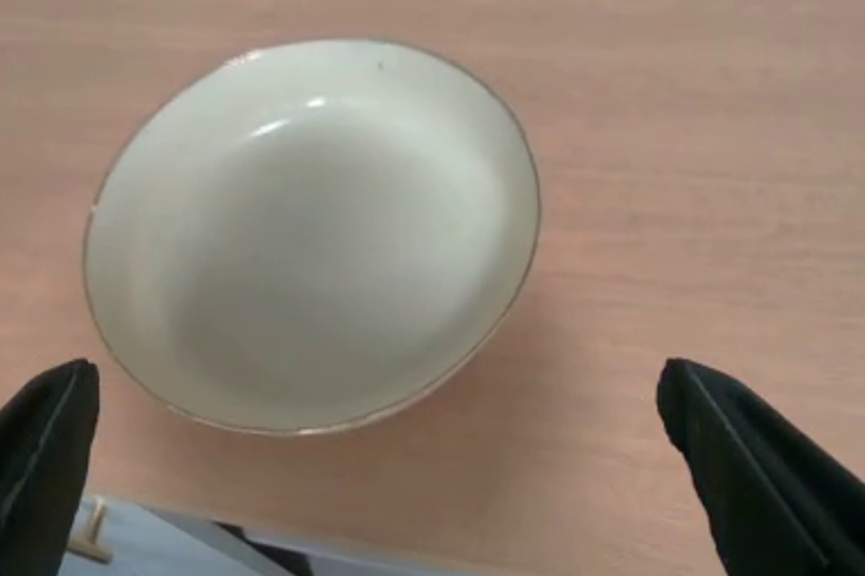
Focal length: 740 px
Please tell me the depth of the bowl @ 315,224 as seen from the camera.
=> Somewhere near 23.2 centimetres.
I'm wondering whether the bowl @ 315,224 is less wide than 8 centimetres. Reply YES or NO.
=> NO
